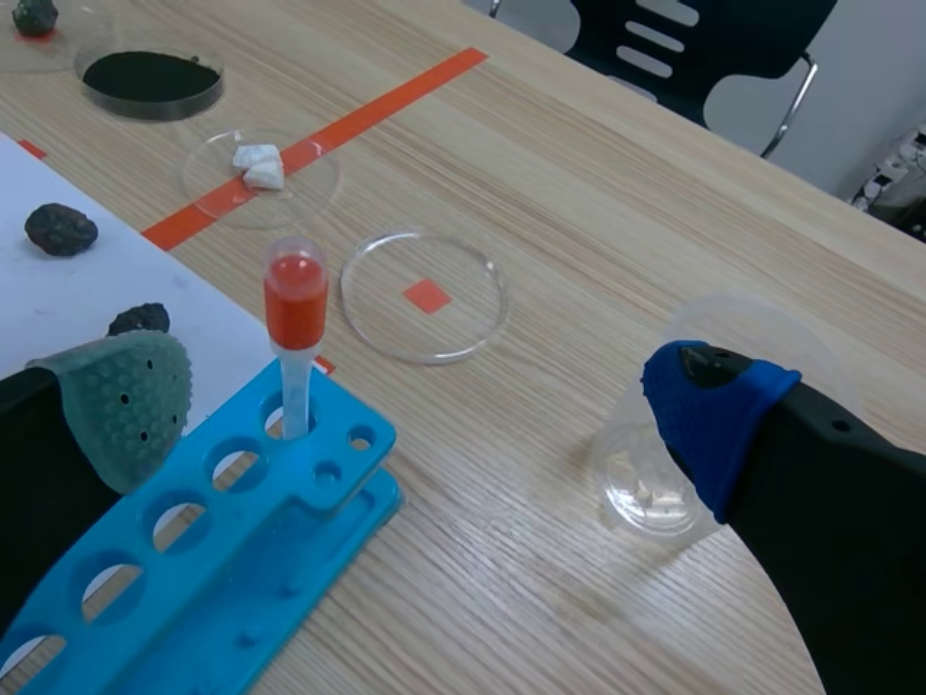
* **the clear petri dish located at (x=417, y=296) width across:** 9.5 cm
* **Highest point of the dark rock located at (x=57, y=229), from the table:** 2.2 cm
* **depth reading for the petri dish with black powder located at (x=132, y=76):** 37.3 cm
